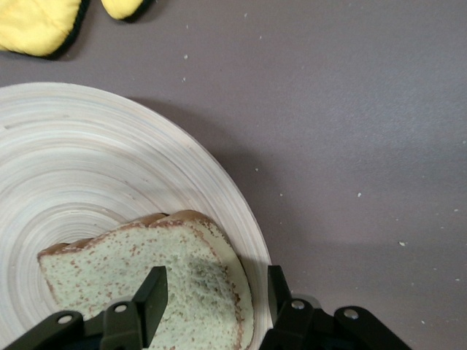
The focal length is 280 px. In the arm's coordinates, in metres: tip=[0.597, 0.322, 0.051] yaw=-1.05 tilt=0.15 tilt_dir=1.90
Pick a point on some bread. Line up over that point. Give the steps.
Bread: pixel (88, 273)
Spot straight below the gripper: (218, 275)
Gap right in the image ≈ -0.083 m
Gap up in the image ≈ -0.003 m
Image right, in the arm's axes = (cos(yaw), sin(yaw)) = (cos(-1.05), sin(-1.05)) = (0.498, -0.867)
Image up, in the arm's axes = (-sin(yaw), cos(yaw)) = (0.867, 0.498)
Move = gap right × image right + gap up × image up = -0.083 × (0.498, -0.867) + (-0.003) × (0.867, 0.498) = (-0.044, 0.070) m
Target = tip + move = (0.597, 0.322) + (-0.044, 0.070) = (0.553, 0.392) m
Distance to move = √((-0.044)² + 0.070²) = 0.083 m
Lined up already (within 0.02 m)? 0.083 ≥ 0.02, so no
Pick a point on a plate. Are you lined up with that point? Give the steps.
Plate: pixel (93, 162)
Spot straight below the gripper: (218, 275)
Gap right in the image ≈ -0.094 m
Gap up in the image ≈ 0.068 m
Image right, in the arm's axes = (cos(yaw), sin(yaw)) = (cos(-1.05), sin(-1.05)) = (0.498, -0.867)
Image up, in the arm's axes = (-sin(yaw), cos(yaw)) = (0.867, 0.498)
Move = gap right × image right + gap up × image up = -0.094 × (0.498, -0.867) + 0.068 × (0.867, 0.498) = (0.012, 0.115) m
Target = tip + move = (0.597, 0.322) + (0.012, 0.115) = (0.609, 0.437) m
Distance to move = √(0.012² + 0.115²) = 0.116 m
Lined up (within 0.02 m)? 0.116 ≥ 0.02, so no
